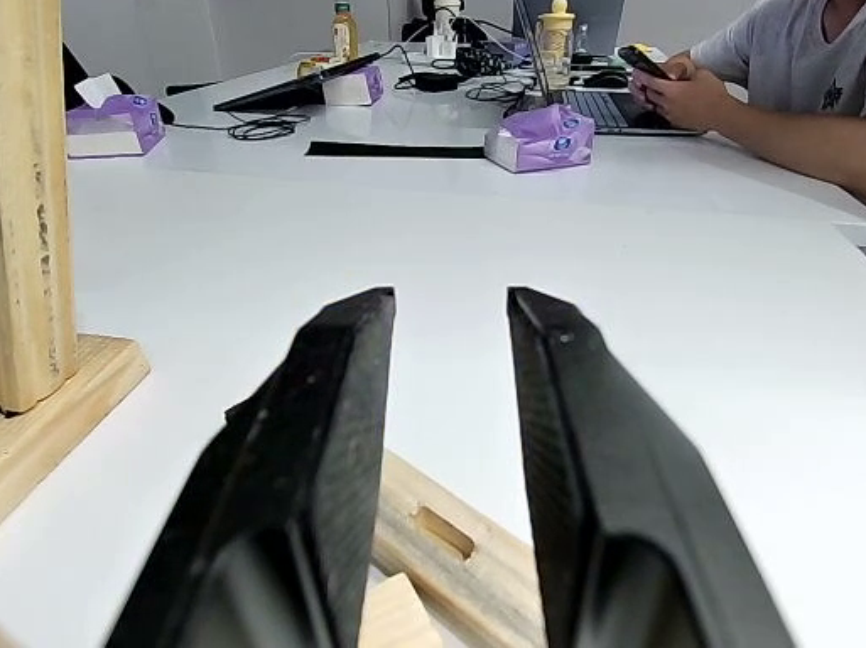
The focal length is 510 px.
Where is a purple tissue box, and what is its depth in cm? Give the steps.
Position in the image: (552, 137)
Edges: (485, 145), (593, 132)
Size in pixels = √((593 − 485)² + (145 − 132)²) = 109 px
True size ≈ 13.6 cm
Distance = focal length × true size ÷ size in pixels = 510 × 13.6 ÷ 109 = 63.6 cm
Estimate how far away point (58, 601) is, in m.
0.194
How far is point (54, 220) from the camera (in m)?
0.235
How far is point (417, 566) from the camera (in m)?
0.187
